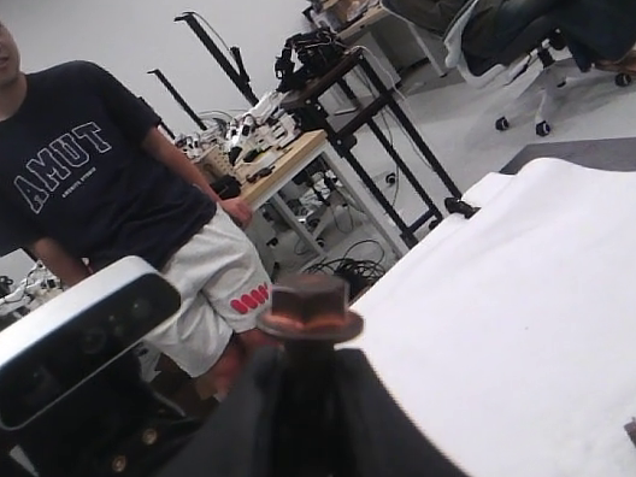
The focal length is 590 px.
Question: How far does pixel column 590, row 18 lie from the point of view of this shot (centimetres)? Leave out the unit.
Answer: 232.3

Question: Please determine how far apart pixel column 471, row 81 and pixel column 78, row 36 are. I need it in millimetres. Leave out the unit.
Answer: 2332

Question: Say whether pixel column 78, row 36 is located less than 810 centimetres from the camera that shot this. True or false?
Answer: True

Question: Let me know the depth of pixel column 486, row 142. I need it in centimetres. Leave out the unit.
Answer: 287.6

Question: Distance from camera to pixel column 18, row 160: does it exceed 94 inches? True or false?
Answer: False

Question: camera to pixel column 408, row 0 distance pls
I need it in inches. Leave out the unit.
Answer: 95.0

